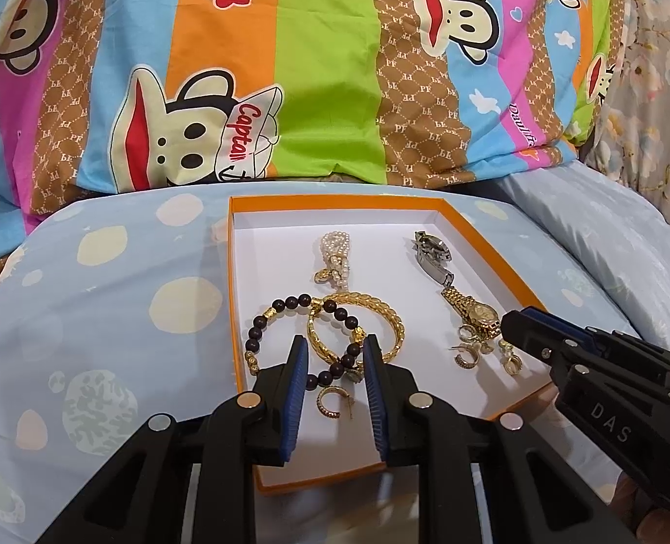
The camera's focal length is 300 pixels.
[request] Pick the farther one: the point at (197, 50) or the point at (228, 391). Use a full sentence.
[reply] For the point at (197, 50) versus the point at (228, 391), the deeper object is the point at (197, 50).
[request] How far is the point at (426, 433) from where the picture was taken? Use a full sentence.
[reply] The camera sees the point at (426, 433) at a depth of 66 millimeters.
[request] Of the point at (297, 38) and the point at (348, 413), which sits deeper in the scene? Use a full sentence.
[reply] Out of the point at (297, 38) and the point at (348, 413), the one further from the camera is the point at (297, 38).
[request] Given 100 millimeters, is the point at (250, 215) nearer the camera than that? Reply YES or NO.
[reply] NO
